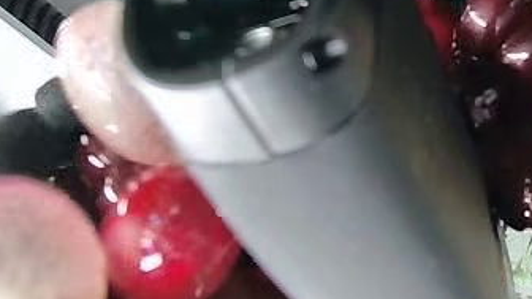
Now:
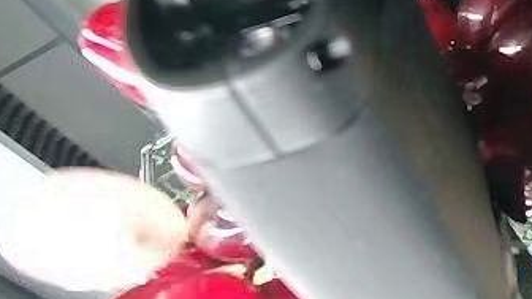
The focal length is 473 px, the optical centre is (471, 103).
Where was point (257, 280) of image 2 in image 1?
out of view
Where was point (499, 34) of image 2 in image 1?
moved
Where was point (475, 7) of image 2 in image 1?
moved
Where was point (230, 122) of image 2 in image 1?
on the gripper
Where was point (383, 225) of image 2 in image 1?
moved
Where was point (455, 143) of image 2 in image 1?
on the gripper
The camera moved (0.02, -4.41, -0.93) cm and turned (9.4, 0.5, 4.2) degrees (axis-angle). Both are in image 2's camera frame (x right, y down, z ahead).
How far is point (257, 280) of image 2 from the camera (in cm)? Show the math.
In image 1: out of view, so can't triangulate
Depth by eye ≈ 11.3 cm
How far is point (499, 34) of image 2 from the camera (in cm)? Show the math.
In image 1: it moved, so can't triangulate
Depth by eye ≈ 10.3 cm
